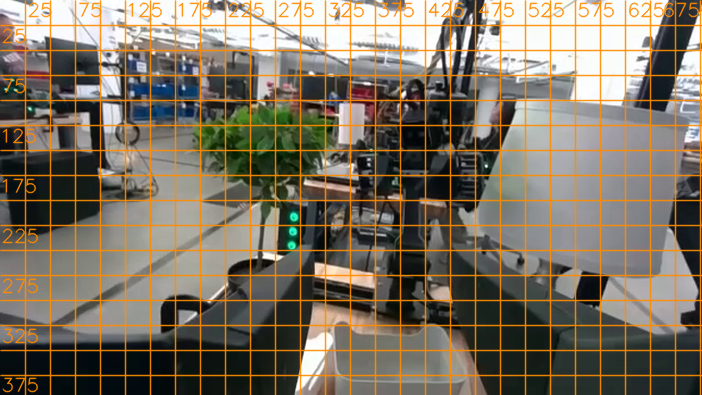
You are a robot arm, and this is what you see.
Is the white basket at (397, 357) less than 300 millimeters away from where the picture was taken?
No

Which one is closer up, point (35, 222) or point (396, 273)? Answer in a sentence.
The closer one is point (396, 273).

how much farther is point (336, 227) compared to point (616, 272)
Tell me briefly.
Close to 2702 millimeters.

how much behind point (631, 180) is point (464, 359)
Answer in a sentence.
Point (464, 359) is 247 millimeters farther back.

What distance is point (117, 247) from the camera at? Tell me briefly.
Estimated at 2827 millimeters.

